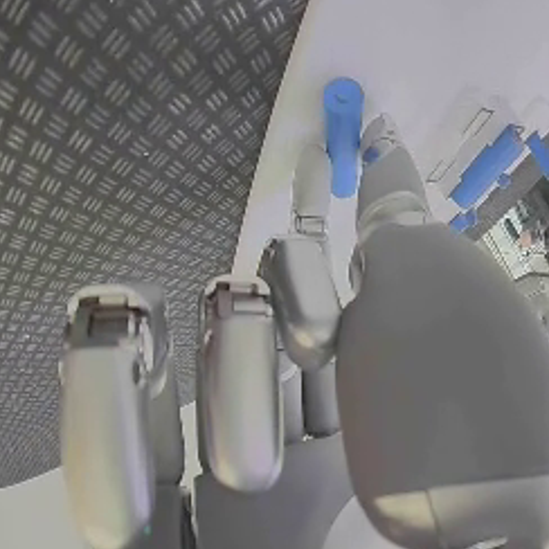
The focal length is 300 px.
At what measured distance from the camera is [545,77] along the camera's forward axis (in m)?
0.151

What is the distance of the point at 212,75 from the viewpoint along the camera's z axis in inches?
3.39

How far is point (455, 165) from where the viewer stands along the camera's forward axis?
0.174 metres

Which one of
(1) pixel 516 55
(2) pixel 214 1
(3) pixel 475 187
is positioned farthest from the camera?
(3) pixel 475 187

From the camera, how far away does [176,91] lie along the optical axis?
0.085 m

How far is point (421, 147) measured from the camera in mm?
161

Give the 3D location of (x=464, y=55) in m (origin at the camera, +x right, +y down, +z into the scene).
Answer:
(0.087, -0.086, 0.110)

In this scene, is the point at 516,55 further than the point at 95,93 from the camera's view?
Yes

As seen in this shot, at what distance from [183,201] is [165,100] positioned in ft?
0.138

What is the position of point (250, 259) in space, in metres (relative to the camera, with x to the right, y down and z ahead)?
(-0.014, -0.007, 0.183)

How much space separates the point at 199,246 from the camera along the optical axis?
154mm

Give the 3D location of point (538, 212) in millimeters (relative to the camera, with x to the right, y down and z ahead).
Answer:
(1582, -295, 1346)

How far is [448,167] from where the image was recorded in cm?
17.5

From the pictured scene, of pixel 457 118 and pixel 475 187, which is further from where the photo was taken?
pixel 475 187

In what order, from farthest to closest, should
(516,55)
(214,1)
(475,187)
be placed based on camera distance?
1. (475,187)
2. (516,55)
3. (214,1)

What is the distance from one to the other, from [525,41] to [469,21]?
0.216ft

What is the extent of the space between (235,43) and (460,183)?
18.2 cm

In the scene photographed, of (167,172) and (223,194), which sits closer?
(167,172)

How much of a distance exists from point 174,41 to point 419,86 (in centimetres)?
10.7

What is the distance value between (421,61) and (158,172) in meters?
0.113

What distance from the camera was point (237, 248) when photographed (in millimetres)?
171

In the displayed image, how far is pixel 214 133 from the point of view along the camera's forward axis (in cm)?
10.5

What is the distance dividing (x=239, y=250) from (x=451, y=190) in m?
0.156
